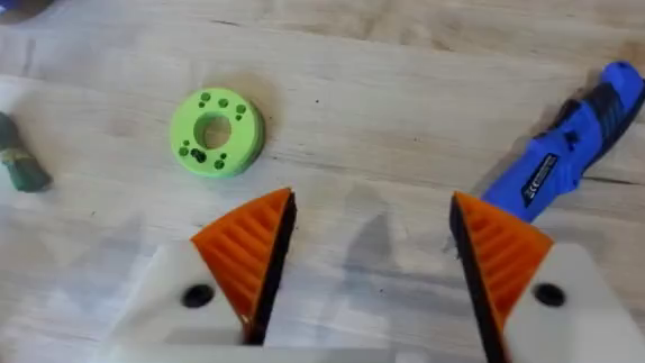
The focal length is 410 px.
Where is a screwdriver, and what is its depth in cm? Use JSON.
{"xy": [568, 152], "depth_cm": 34.4}
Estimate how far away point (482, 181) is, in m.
0.387
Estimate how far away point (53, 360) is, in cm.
40.4
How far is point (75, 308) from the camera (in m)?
0.408
